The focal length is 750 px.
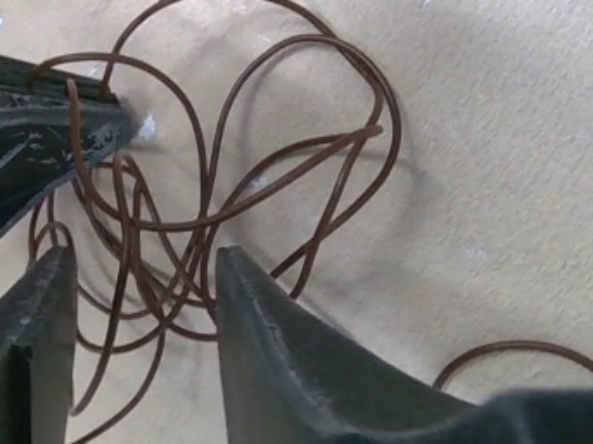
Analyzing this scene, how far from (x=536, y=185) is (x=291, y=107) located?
58mm

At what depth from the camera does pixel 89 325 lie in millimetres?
222

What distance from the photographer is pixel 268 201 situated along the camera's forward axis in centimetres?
19.1

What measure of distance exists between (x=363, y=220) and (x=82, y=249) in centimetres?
8.9

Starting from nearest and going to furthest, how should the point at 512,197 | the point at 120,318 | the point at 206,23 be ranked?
the point at 512,197, the point at 206,23, the point at 120,318

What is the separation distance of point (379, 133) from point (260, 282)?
0.054 meters

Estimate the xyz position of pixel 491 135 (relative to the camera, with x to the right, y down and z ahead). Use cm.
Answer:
(4.0, -1.8, 16.7)

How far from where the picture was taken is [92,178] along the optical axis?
21.3cm

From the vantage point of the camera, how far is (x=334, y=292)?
186 mm

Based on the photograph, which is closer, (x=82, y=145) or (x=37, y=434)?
(x=37, y=434)

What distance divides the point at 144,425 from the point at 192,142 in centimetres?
8.3

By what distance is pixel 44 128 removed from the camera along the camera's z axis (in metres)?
0.172

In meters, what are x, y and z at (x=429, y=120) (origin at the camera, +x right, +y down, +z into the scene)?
(0.028, -0.023, 0.172)

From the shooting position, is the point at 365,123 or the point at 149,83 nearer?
the point at 365,123

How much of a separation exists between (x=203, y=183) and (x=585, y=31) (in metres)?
0.094

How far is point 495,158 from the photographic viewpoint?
0.548ft

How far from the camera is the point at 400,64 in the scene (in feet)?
0.571

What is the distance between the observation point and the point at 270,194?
18.7cm

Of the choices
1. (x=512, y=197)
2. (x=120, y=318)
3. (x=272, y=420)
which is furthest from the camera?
(x=120, y=318)

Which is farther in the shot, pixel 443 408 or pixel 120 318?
pixel 120 318

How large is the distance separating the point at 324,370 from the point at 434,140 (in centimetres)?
9.5

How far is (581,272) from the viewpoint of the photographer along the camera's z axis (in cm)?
16.2

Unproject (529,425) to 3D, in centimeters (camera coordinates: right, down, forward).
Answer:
(1.0, 0.9, 3.6)
